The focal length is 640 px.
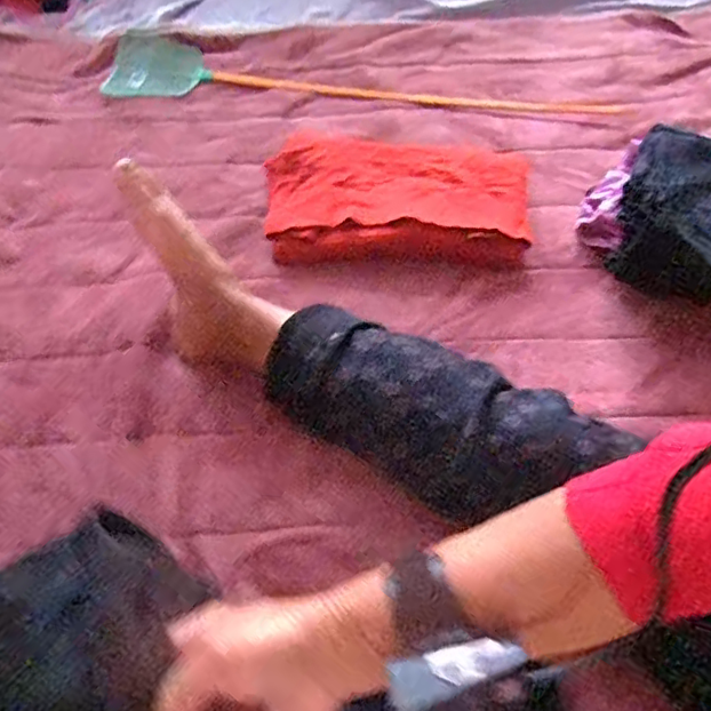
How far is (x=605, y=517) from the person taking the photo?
0.339 m

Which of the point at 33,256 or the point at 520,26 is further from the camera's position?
the point at 520,26

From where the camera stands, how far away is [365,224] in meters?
0.763

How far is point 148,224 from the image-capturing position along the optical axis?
0.623 m

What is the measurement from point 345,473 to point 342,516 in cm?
3.9

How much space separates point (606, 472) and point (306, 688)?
203mm

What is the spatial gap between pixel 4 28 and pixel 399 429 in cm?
92.9

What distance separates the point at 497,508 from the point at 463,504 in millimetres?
29

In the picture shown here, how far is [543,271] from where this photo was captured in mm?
746

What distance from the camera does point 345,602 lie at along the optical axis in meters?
0.355

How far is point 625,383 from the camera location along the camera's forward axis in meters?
0.683

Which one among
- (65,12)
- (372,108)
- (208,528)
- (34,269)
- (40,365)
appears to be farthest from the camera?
(65,12)

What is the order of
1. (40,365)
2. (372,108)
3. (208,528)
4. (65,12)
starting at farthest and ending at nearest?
(65,12) > (372,108) > (40,365) > (208,528)

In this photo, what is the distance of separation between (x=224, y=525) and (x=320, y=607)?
10.39 inches

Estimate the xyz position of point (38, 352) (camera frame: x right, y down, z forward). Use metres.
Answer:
(-0.343, -0.003, 0.692)

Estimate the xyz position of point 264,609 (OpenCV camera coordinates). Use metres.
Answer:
(-0.051, 0.142, 0.357)

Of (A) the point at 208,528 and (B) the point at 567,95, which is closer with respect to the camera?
(A) the point at 208,528

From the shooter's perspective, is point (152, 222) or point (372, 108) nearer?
point (152, 222)

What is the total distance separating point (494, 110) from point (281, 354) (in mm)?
508

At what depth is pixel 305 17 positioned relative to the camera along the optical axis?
1.067 meters

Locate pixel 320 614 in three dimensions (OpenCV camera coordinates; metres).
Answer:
(-0.019, 0.142, 0.351)

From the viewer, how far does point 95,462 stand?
2.047ft

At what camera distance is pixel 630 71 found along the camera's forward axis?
37.90 inches
